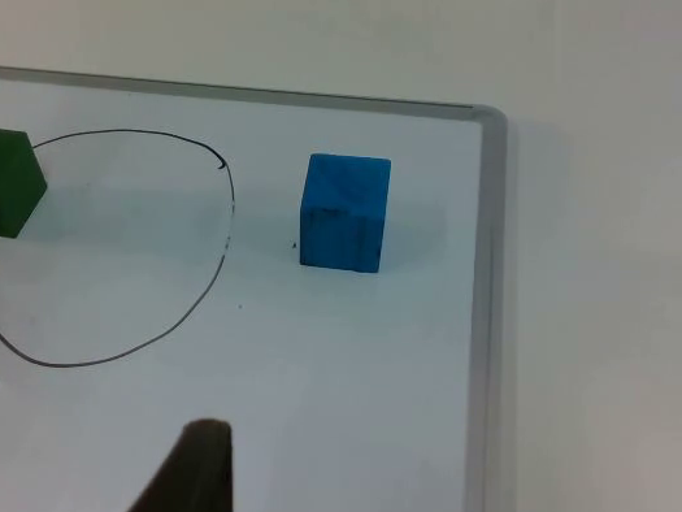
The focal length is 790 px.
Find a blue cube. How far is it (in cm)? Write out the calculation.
Location: (346, 187)
Opposite edges: (337, 267), (349, 156)
Size in pixels = √((349 - 337)² + (267 - 156)²) = 112 px
Physical size ≈ 6.7 cm
Distance from the camera = focal length × physical size / size in pixels = 790 × 6.7 / 112 = 47.3 cm
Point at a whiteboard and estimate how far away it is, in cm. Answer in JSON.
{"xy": [346, 378], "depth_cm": 43.0}
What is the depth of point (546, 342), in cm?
44.2
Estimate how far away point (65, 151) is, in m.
0.569
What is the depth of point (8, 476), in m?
0.405
